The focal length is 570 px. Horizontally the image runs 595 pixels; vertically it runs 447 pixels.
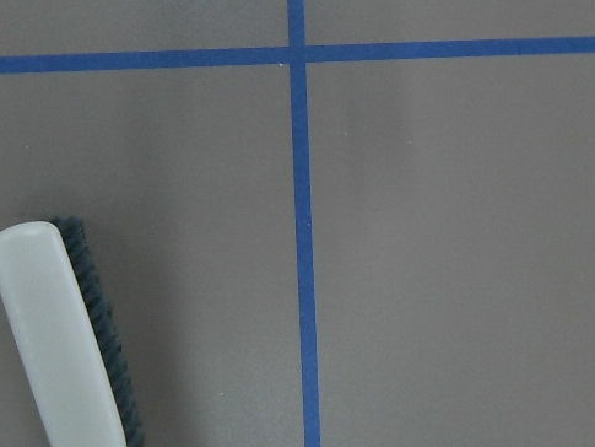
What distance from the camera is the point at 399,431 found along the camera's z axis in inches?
13.94

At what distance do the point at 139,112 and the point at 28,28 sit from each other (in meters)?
0.081

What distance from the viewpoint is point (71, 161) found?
1.102 ft

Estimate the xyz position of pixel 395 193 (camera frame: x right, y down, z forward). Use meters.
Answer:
(0.060, -0.018, 0.350)

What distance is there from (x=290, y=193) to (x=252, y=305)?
72 millimetres

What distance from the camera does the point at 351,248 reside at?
0.349 m

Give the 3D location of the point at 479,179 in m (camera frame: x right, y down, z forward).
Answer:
(0.111, -0.027, 0.353)

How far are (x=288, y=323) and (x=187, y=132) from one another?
0.132 m

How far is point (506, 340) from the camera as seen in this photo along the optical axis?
35.7 cm

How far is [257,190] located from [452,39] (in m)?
0.150

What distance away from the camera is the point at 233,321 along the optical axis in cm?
34.5

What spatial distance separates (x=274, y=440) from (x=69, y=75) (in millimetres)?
253

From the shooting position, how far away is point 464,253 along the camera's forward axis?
0.354 meters

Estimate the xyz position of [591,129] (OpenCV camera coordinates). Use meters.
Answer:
(0.182, -0.058, 0.357)

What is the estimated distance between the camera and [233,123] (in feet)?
1.122

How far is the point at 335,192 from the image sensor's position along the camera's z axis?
34.8 cm

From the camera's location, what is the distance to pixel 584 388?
0.361 metres

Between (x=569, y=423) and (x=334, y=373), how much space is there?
0.153 metres
